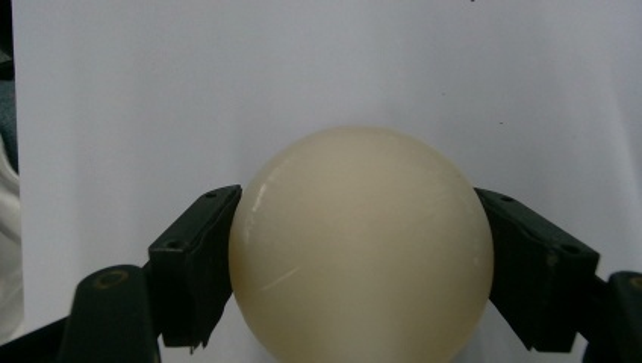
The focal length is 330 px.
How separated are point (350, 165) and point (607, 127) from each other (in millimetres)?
97

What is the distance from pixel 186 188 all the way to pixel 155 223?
0.016 meters

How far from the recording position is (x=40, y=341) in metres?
0.058

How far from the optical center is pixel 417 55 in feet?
0.377

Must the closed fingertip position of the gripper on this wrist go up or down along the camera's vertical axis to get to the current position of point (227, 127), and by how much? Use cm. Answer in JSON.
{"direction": "up", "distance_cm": 2.8}

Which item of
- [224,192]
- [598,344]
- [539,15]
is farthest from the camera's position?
[539,15]

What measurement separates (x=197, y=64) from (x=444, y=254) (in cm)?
10.4

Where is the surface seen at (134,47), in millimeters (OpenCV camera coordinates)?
(-69, -50, 121)

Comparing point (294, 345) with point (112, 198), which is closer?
point (294, 345)

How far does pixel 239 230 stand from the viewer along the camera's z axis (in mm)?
75

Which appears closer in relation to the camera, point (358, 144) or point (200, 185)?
point (358, 144)

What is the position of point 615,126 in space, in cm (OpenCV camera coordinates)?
(9.8, -1.9, 10.8)

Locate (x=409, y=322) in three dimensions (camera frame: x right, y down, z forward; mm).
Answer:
(19, 30, 69)

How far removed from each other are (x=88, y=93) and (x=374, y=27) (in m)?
0.107

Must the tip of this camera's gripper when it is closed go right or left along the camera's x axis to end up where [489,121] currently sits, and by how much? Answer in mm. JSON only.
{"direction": "right", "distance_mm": 49}

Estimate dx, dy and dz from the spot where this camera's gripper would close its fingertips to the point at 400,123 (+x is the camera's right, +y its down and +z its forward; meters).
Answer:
(0.019, -0.029, 0.000)

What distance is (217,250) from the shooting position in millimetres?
77

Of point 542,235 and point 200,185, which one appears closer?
point 542,235

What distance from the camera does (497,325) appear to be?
0.340ft

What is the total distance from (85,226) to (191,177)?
0.041 meters

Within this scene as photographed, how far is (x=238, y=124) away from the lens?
116mm

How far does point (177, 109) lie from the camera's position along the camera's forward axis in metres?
0.118

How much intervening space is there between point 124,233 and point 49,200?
1.22 inches

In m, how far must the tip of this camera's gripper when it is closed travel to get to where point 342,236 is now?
0.043

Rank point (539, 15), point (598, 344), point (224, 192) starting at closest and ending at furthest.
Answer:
1. point (598, 344)
2. point (224, 192)
3. point (539, 15)

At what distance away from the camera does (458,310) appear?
0.071m

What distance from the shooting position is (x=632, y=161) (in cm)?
10.7
